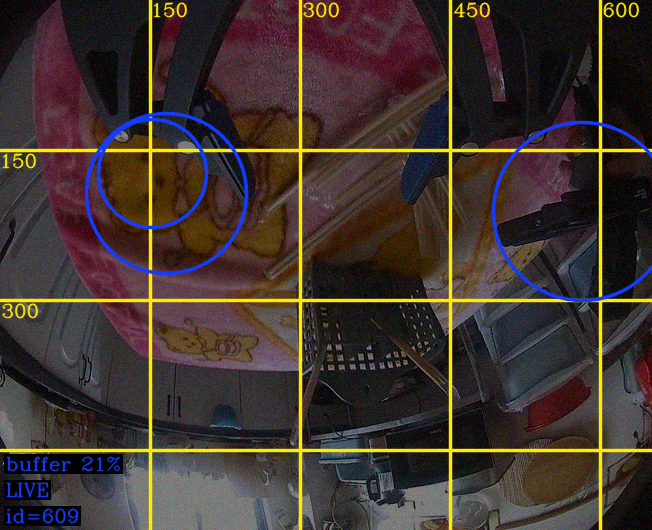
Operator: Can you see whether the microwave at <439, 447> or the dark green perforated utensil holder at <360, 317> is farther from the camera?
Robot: microwave
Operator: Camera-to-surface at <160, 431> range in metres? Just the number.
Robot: 1.047
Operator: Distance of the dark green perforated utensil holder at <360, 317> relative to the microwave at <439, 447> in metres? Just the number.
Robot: 0.816
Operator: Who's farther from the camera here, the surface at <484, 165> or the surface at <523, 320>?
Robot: surface at <523, 320>
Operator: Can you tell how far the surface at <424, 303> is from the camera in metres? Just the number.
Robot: 0.324
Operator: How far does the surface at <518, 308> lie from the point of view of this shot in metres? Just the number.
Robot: 0.683
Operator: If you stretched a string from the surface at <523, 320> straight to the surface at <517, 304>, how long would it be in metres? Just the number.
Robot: 0.063
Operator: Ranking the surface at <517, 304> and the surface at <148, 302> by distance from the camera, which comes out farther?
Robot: surface at <517, 304>
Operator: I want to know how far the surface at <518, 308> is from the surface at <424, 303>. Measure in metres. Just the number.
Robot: 0.657
